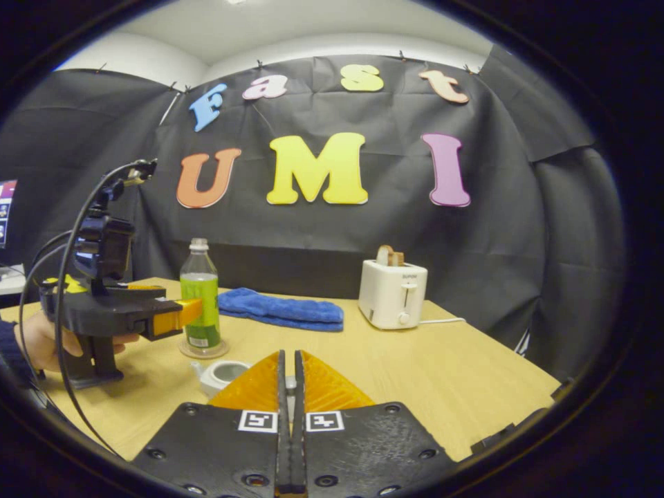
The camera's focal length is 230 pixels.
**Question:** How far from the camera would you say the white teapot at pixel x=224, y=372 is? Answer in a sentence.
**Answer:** The depth of the white teapot at pixel x=224, y=372 is 7.3 in.

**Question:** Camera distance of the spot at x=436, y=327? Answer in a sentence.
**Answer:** The spot at x=436, y=327 is at a depth of 19.2 in.

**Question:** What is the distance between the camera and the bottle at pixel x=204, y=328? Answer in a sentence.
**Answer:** From the viewpoint of this photo, the bottle at pixel x=204, y=328 is 11.0 in away.

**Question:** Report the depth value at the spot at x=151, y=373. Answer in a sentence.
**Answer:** In camera coordinates, the spot at x=151, y=373 has a depth of 7.4 in.

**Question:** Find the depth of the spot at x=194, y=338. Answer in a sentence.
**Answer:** As far as I can tell, the spot at x=194, y=338 is 10.8 in from the camera.

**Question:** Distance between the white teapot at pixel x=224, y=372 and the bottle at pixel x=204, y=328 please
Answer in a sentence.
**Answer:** A straight line from the white teapot at pixel x=224, y=372 to the bottle at pixel x=204, y=328 would be 4.9 in long.

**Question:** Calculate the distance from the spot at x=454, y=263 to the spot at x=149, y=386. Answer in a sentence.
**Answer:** The 3D distance between the spot at x=454, y=263 and the spot at x=149, y=386 comes to 32.7 in.

